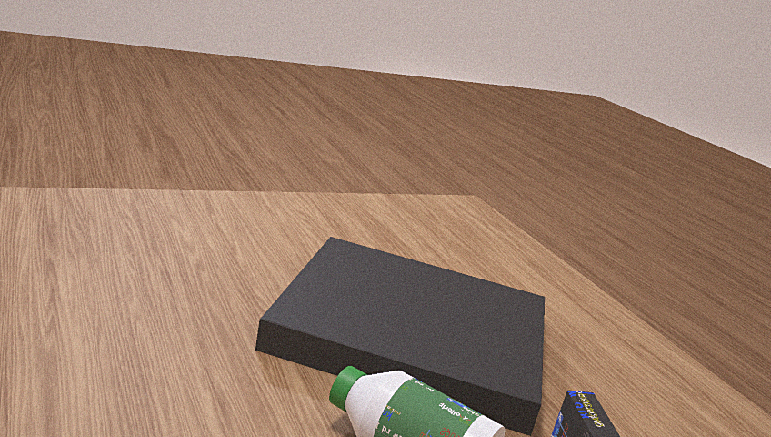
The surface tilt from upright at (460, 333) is 90 deg.
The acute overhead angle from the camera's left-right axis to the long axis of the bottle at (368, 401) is 33 deg.
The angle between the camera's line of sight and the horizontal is 22 deg.
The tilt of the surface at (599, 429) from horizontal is 0 deg.
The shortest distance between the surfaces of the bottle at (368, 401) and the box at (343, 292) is 3.2 centimeters.
